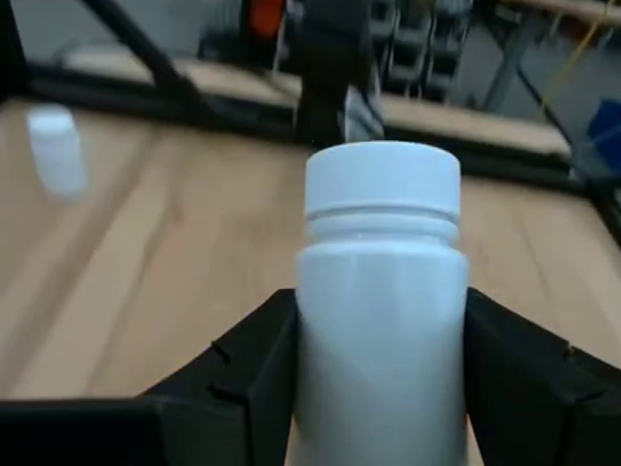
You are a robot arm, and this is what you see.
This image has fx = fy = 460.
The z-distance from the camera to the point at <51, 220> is 40.5 cm.
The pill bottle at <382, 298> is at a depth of 8.3 cm.
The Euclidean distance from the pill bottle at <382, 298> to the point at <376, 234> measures 1.2 cm.
